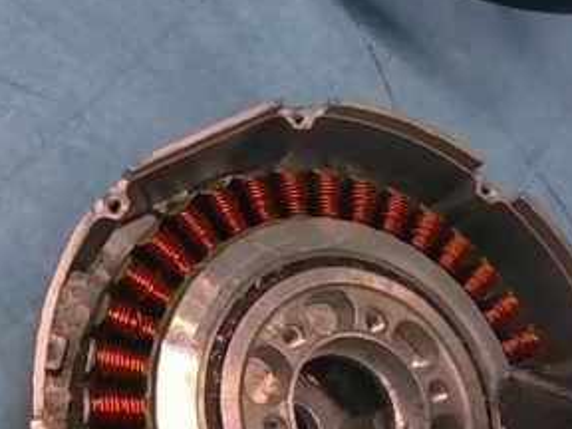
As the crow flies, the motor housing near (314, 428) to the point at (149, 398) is 1.1 in.
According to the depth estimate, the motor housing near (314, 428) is 4.8 in from the camera.
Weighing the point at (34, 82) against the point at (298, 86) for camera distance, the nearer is the point at (34, 82).
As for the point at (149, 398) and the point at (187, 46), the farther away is the point at (187, 46).
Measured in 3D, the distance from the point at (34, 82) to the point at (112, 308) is 2.2 in.
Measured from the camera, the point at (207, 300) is 4.7 in away.
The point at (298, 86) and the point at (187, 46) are 1.0 in apart.
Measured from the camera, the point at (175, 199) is 4.9 in away.
